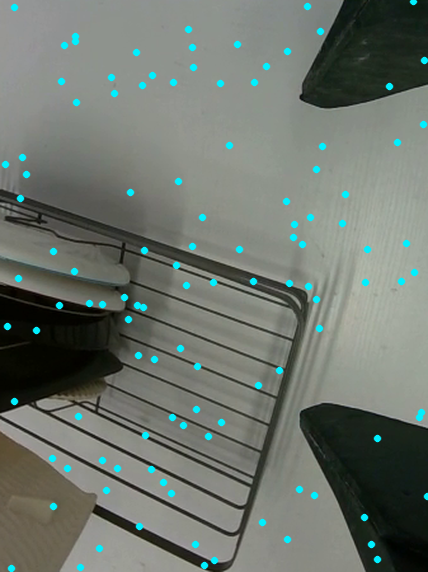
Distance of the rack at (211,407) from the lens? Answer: 523 mm.
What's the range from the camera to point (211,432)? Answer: Maybe 530 mm.
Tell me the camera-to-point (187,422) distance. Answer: Depth: 540 mm.
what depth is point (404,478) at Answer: Close to 103 mm.
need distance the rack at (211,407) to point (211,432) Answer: approx 29 mm
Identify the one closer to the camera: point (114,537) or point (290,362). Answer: Point (290,362) is closest.
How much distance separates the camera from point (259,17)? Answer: Point (259,17) sits about 417 mm away.
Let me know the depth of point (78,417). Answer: It's about 604 mm away.
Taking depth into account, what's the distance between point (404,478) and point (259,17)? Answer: ~415 mm
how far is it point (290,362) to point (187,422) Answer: 151 mm
